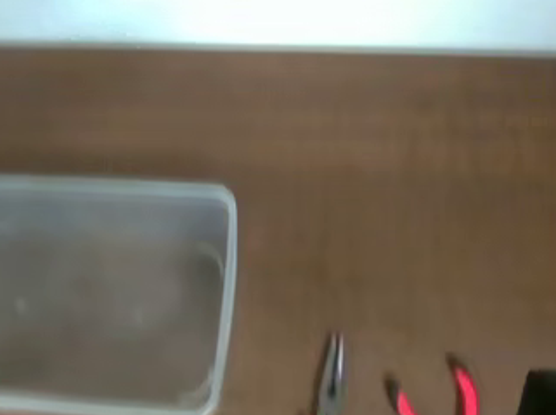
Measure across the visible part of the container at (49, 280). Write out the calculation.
Actual size: about 20.9 cm
Opposite edges: (26, 409), (39, 176)
Size in the image = sqrt((39 - 26)^2 + (409 - 176)^2) = 233 px
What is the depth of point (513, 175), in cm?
56.5
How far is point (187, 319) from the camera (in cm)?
53.1
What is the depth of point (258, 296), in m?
0.535
